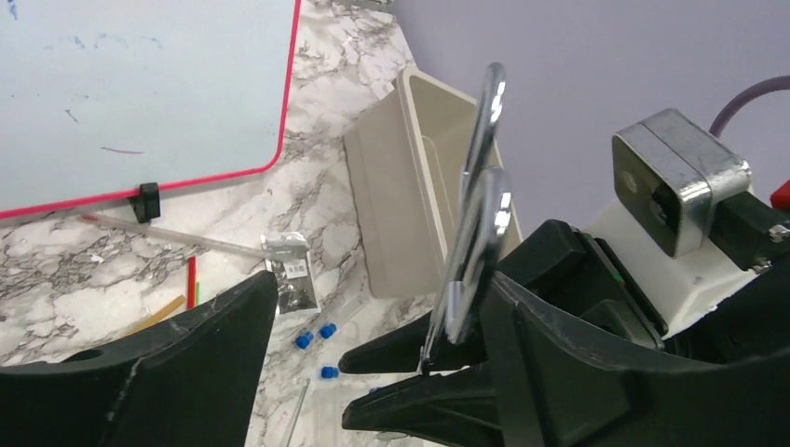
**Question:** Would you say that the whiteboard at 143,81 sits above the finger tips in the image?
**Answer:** Yes.

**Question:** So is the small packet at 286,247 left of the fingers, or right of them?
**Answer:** For alignment with the small packet at 286,247, the direction of travel is left.

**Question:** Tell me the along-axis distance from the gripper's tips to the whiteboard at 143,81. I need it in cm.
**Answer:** To be level with the whiteboard at 143,81, the gripper must still advance 19.5 cm.

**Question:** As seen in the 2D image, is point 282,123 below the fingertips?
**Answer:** No.

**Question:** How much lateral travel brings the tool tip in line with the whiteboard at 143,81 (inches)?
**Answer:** The left/right gap between the gripper fingers and the whiteboard at 143,81 measures 7.1 in left.

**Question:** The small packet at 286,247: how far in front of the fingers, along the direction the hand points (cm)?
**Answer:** For the fingertips to be even with the small packet at 286,247, the arm must advance 19.8 cm.

